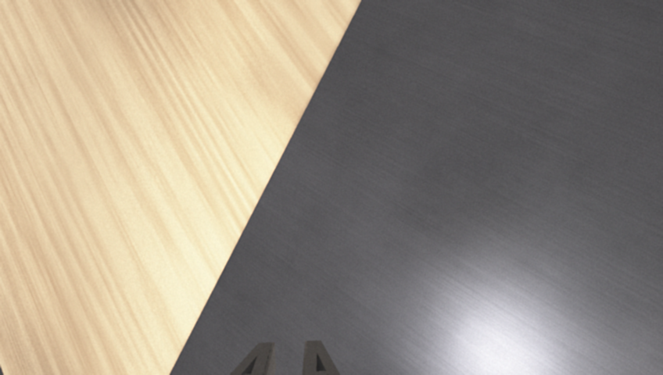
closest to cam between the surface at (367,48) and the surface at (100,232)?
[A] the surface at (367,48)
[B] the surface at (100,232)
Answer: [A]
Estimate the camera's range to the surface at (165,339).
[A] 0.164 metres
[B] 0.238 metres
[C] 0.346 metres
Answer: [B]
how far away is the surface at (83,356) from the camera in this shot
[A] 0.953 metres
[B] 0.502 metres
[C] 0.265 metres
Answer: [C]
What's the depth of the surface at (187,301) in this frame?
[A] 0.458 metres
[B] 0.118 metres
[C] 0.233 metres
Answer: [C]
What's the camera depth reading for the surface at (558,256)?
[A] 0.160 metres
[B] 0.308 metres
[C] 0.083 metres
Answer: [A]
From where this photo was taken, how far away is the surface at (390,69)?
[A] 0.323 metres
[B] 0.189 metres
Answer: [B]
